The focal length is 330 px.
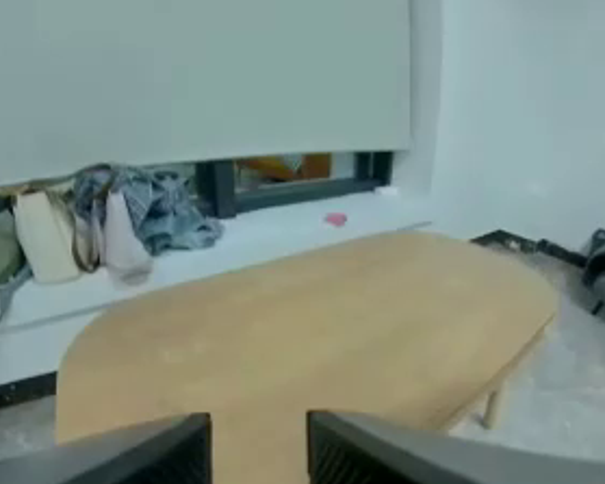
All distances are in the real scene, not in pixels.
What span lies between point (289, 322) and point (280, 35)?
995 millimetres

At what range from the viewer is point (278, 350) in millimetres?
467

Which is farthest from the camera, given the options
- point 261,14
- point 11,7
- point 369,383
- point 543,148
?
point 543,148

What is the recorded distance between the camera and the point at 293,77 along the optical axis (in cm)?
111.7

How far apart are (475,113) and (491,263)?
3.583ft

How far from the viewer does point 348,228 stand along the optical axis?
1207 mm

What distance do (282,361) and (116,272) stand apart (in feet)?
1.897

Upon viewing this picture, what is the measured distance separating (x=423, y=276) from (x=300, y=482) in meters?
0.517

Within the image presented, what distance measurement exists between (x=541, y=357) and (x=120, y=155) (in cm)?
162.7

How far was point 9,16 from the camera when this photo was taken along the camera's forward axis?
584mm

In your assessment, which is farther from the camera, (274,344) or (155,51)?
(155,51)

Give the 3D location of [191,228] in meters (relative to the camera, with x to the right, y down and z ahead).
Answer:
(-0.332, -0.040, 0.944)

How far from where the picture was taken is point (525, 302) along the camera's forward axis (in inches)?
23.87

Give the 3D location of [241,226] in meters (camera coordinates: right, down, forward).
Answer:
(-0.213, -0.054, 1.138)

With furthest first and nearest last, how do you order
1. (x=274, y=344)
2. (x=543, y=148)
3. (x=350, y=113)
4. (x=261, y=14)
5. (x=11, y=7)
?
(x=543, y=148) → (x=350, y=113) → (x=261, y=14) → (x=11, y=7) → (x=274, y=344)

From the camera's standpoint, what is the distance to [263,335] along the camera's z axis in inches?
19.63

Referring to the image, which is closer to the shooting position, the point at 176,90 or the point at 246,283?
the point at 246,283

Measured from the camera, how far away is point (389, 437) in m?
0.090

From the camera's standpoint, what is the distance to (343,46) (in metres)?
1.167

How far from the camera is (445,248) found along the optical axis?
85.0 cm

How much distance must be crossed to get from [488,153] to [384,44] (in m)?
0.876

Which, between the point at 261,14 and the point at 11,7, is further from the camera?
the point at 261,14

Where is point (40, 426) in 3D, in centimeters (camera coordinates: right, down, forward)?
(-74.0, 54.8, 68.3)
